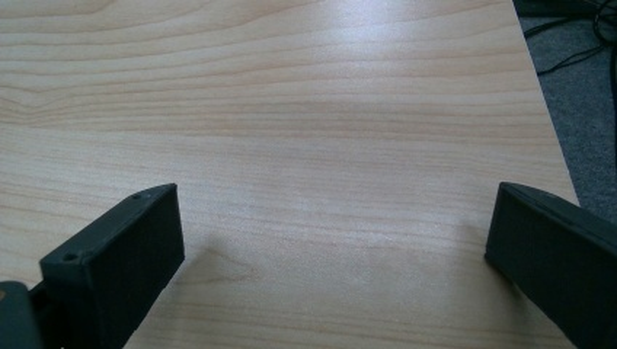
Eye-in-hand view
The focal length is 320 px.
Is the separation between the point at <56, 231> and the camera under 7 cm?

Nope

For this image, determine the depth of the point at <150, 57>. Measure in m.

0.146 m

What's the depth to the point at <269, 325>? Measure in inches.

3.6 in

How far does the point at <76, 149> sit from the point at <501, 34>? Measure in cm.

18.3 cm

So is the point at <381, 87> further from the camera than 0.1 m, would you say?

Yep

